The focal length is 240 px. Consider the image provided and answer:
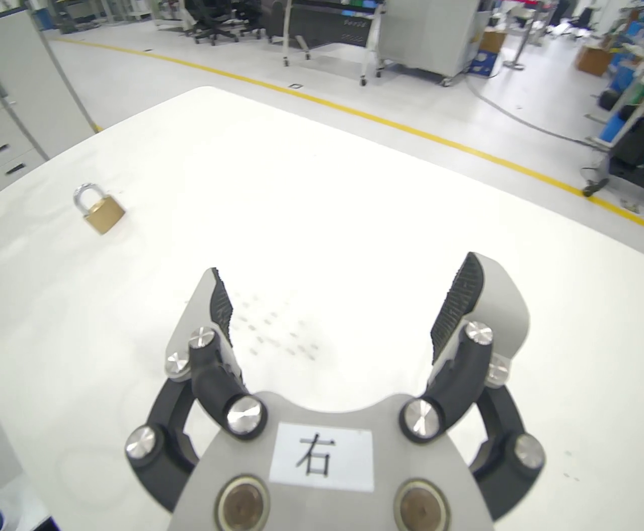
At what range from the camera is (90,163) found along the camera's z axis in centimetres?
41.9

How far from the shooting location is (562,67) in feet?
10.52

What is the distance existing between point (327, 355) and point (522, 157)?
220.5 cm

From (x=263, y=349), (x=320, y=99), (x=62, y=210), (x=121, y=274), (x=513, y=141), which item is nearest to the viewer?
(x=263, y=349)

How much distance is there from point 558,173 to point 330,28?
2.54m

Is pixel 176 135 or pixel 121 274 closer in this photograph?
pixel 121 274

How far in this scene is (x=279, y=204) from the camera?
0.34 m

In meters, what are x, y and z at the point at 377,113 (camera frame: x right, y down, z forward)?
(0.485, -1.187, 2.054)

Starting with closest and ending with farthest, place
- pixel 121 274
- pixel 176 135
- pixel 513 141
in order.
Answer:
pixel 121 274 < pixel 176 135 < pixel 513 141

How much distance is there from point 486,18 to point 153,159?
139.53 inches

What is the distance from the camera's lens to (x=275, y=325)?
0.24 metres

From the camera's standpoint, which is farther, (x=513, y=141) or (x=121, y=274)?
(x=513, y=141)

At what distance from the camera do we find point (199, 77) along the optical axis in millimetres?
2626

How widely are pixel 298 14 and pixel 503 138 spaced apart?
2.46m

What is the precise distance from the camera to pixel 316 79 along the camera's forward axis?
2.53m

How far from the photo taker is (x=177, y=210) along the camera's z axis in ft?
1.11

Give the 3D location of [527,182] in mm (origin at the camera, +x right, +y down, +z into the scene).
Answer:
(1341, -440, 1495)

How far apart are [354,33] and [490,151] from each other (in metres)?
1.85

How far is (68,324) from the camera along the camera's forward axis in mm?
243

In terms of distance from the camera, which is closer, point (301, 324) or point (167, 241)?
point (301, 324)

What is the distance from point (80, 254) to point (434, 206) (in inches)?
19.26

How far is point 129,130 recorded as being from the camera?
0.48 meters

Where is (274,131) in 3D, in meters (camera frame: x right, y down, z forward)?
(-0.090, -0.229, 0.457)
